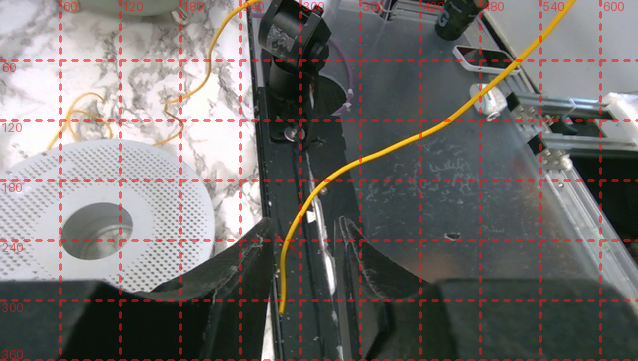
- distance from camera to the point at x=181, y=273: 284 mm
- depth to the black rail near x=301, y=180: 444 mm
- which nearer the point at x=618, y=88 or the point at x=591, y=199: The point at x=591, y=199
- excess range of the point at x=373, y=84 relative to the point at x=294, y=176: 145 mm
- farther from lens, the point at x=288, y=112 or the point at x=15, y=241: The point at x=288, y=112
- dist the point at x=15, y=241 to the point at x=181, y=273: 133 mm
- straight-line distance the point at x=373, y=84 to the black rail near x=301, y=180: 260 mm
